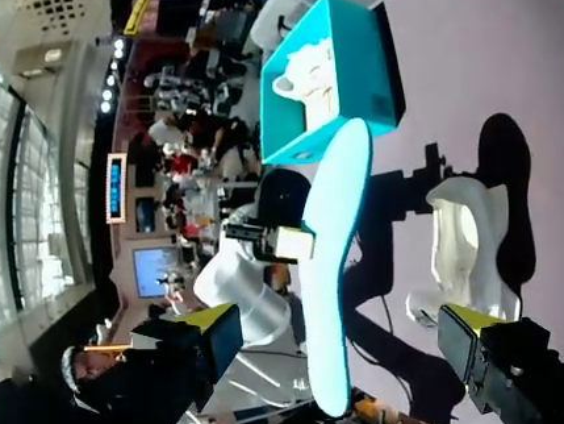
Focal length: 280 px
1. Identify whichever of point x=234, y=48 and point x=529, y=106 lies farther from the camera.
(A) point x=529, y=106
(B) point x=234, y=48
(B) point x=234, y=48
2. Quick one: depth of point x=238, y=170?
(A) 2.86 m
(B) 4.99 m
(A) 2.86 m
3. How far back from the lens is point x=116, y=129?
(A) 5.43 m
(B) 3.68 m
(A) 5.43 m
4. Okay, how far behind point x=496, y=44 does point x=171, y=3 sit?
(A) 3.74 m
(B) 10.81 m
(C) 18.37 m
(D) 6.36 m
(A) 3.74 m
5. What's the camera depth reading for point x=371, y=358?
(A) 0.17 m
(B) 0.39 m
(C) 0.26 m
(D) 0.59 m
(D) 0.59 m
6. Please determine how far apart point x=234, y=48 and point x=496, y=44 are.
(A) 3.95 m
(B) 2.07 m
(A) 3.95 m
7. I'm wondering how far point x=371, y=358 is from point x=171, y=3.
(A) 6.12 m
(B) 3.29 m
(A) 6.12 m
